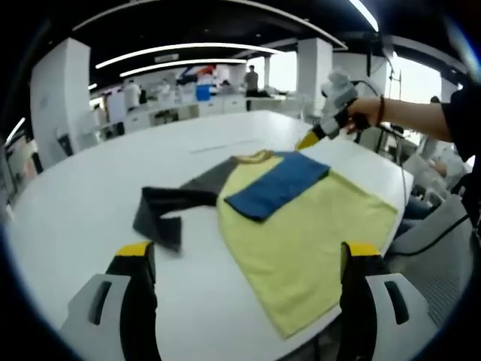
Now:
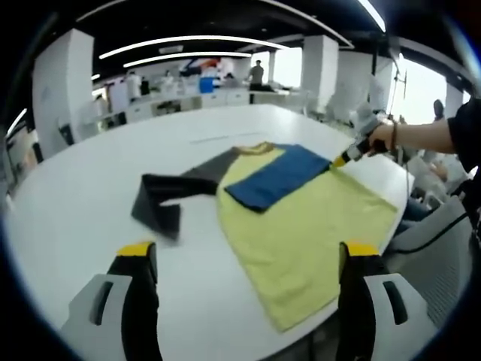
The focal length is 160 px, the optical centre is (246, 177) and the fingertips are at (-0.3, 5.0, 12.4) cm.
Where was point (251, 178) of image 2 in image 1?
[250, 188]
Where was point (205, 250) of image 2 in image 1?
[207, 261]
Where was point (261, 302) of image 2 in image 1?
[264, 310]
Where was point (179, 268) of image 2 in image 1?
[183, 280]
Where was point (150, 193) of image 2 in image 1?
[151, 206]
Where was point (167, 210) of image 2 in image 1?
[169, 222]
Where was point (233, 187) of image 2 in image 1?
[233, 198]
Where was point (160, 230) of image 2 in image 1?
[162, 242]
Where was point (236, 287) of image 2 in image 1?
[239, 297]
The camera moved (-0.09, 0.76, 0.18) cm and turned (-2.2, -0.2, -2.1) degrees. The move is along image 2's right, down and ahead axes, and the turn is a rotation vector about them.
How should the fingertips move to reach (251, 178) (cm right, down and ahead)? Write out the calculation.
Same point in image 1: (250, 188)
Lens distortion: small
Corrected for the turn = (250, 188) rotated by (2.2, 0.2, 2.1) degrees = (250, 182)
Shift in y = 182 - 178 = 4 px, too small to triangulate
Depth: about 34.6 cm
Right of the camera = (x - centre x) * depth / focal length = (251 - 246) * 34.6 / 160 = 1.1 cm
Down from the camera = (y - centre y) * depth / focal length = (178 - 177) * 34.6 / 160 = 0.2 cm
Offset = (right, down, depth) - fingertips = (1.1, 0.2, 34.6) - (-0.3, 5.0, 12.4) = (1.4, -4.8, 22.2) cm
Is that point where the fingertips would close? no
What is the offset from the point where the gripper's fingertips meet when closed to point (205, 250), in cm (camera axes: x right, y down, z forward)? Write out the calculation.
Same point in image 1: (207, 261)
Lens distortion: too large to triangulate
Depth: about 20.8 cm
Right of the camera: about -5.9 cm
Down from the camera: about 10.4 cm
Offset = (right, down, depth) - fingertips = (-5.9, 10.4, 20.8) - (-0.3, 5.0, 12.4) = (-5.6, 5.4, 8.4) cm
Is that point where the fingertips would close? no
